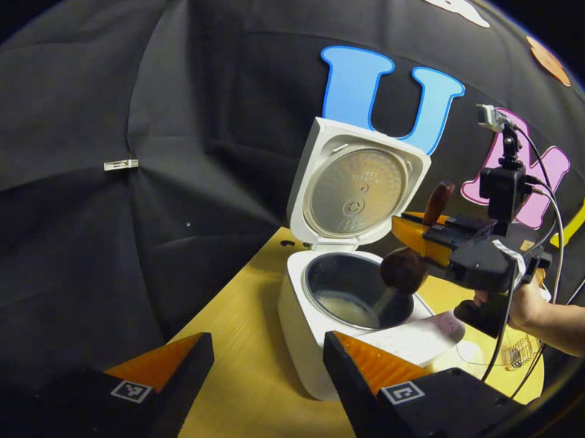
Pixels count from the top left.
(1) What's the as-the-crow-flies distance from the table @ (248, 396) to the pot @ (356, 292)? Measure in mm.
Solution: Looks like 327mm.
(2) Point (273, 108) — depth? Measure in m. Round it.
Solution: Looks like 0.54m.
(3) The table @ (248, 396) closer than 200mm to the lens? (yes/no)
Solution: no
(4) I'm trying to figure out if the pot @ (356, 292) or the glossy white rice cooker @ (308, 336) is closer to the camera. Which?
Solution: It's the glossy white rice cooker.
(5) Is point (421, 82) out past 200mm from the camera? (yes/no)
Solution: yes
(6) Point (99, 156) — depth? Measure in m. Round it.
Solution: I'd estimate 0.42m.
